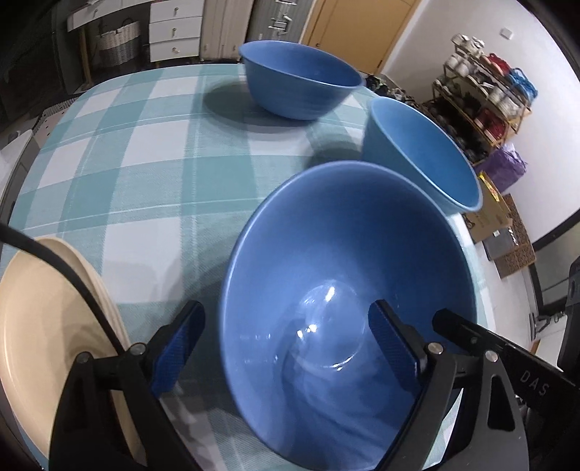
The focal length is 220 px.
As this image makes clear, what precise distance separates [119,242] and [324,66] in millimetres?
362

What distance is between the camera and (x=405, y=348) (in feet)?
0.242

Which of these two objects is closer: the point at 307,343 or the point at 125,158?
the point at 307,343

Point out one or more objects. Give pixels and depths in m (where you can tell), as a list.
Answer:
- shoe rack [482,108]
- cream plate [47,348]
- teal checked tablecloth [145,151]: 0.198 m

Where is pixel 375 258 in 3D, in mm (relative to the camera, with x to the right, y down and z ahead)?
(67, 14, 161)

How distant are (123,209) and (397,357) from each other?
234 mm

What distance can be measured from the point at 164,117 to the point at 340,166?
0.826 ft

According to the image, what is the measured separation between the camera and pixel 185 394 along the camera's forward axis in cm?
12.0

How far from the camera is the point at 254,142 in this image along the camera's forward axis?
23.8 centimetres

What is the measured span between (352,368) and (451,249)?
115 millimetres

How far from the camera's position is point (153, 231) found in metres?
0.166

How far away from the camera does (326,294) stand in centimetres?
15.9

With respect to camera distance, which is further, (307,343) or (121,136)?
(121,136)

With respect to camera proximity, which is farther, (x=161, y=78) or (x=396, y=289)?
(x=161, y=78)

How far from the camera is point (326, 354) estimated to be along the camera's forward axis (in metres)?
0.144

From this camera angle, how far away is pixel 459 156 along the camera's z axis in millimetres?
219

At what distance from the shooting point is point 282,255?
129 mm

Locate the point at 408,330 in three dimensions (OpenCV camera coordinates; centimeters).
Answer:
(5.3, 4.0, 8.3)
